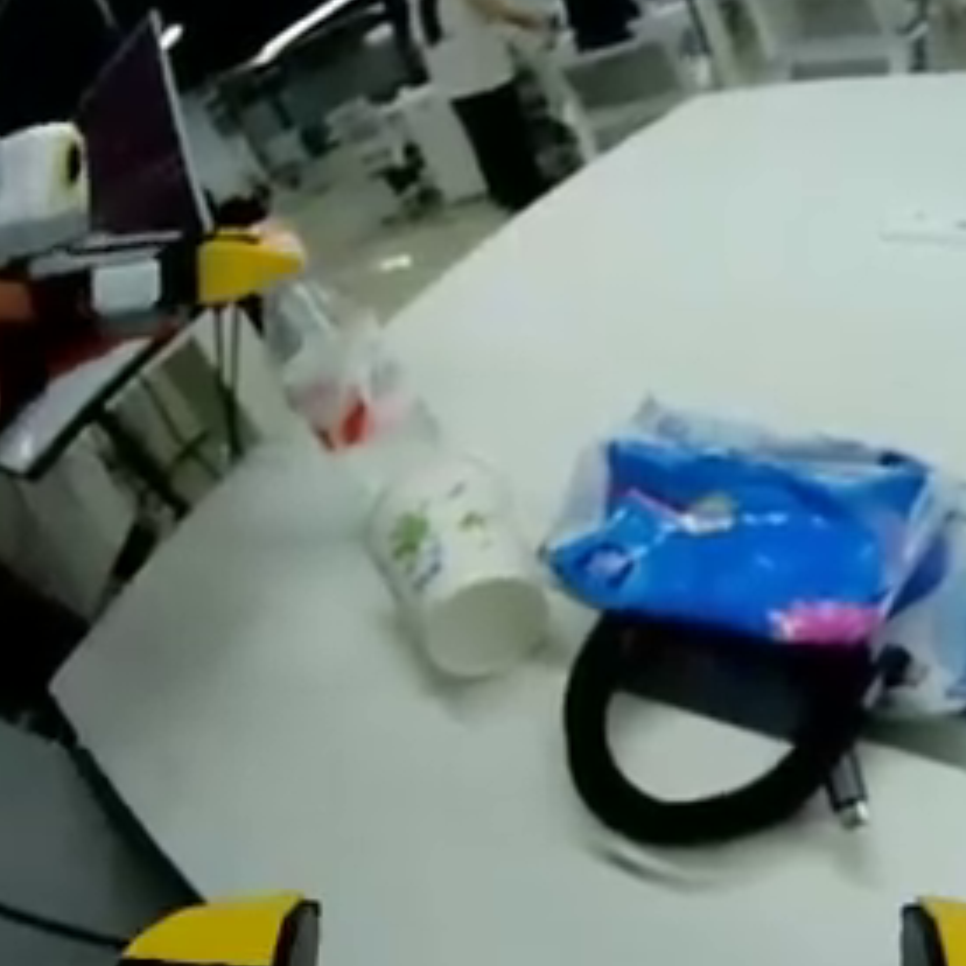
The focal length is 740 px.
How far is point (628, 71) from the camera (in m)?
2.172
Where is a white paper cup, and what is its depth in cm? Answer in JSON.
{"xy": [460, 568], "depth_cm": 29.0}
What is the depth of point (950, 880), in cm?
19.4
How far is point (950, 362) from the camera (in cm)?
36.1
